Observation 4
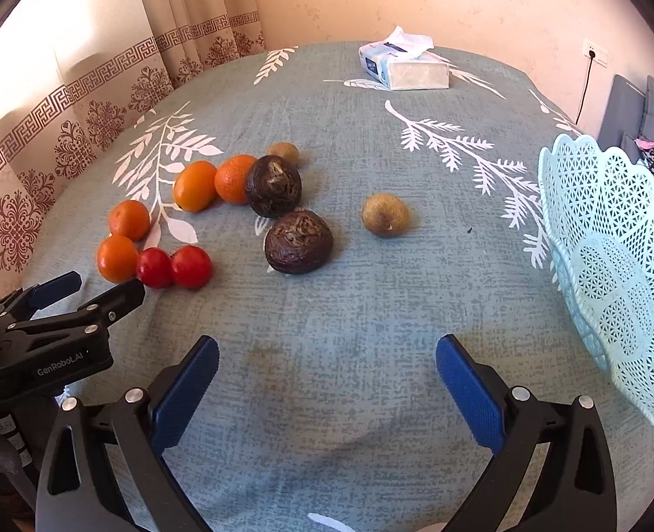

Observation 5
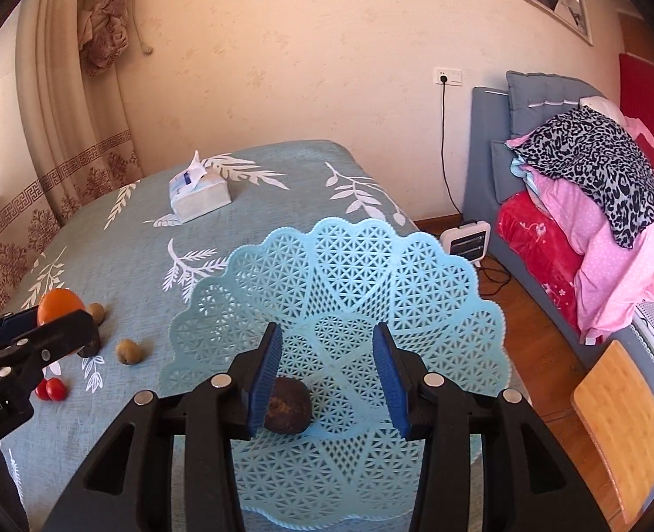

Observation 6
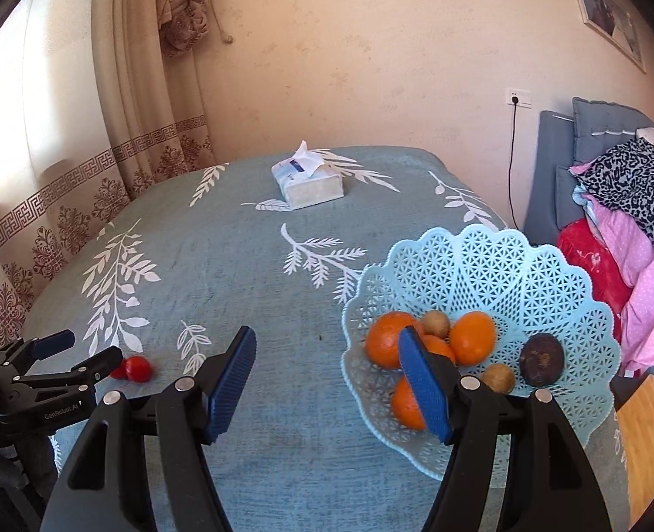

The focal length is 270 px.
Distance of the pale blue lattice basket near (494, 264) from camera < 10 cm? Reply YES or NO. NO
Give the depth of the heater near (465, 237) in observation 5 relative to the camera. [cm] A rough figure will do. 116 cm
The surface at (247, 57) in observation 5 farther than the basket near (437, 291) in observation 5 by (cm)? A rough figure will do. 64 cm
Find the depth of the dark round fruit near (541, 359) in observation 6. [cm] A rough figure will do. 14 cm
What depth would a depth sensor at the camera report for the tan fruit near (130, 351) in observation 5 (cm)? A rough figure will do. 19 cm
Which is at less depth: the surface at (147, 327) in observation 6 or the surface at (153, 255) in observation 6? the surface at (147, 327) in observation 6
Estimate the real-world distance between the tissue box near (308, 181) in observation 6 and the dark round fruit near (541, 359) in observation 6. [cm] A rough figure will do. 37 cm
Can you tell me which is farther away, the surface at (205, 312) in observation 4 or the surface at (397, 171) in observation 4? the surface at (397, 171) in observation 4
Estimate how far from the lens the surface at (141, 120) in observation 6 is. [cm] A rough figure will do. 61 cm
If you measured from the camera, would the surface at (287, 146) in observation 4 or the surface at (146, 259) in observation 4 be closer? the surface at (146, 259) in observation 4
